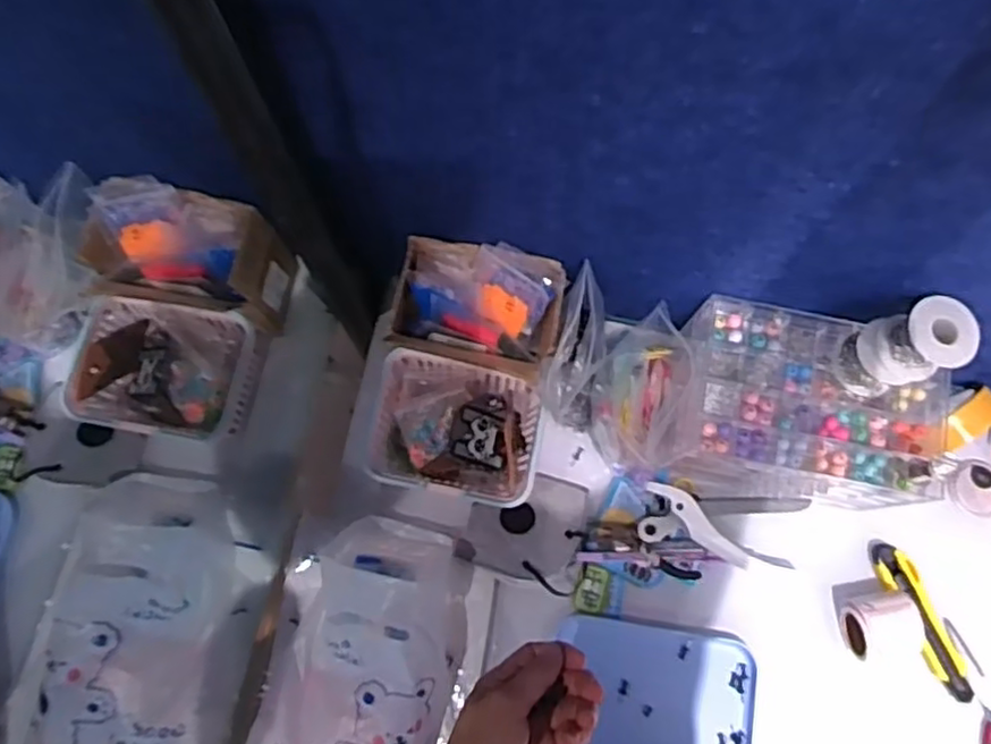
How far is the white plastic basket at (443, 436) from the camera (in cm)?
72.3
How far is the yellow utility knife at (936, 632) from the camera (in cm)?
73.2
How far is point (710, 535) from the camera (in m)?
0.720
